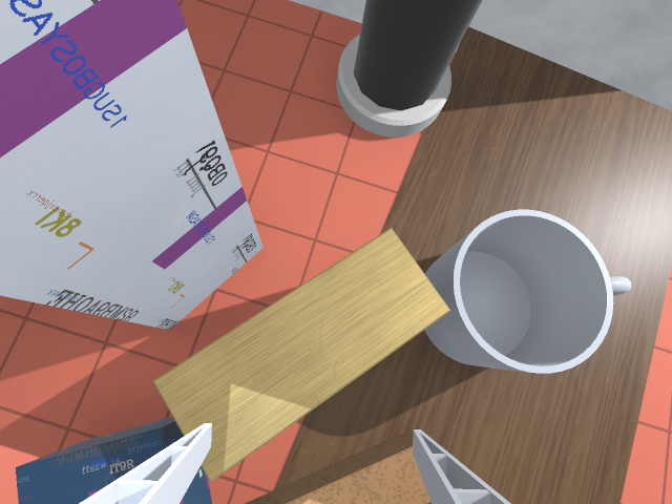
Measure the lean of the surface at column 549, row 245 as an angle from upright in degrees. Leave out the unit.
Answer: 1
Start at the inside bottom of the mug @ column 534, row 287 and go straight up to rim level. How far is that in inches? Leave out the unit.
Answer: 3.0
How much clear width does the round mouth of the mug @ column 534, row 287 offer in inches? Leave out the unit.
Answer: 3.3
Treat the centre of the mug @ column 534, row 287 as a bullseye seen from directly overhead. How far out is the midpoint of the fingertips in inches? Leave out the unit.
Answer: 5.4
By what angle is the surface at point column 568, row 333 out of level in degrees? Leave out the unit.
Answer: 89
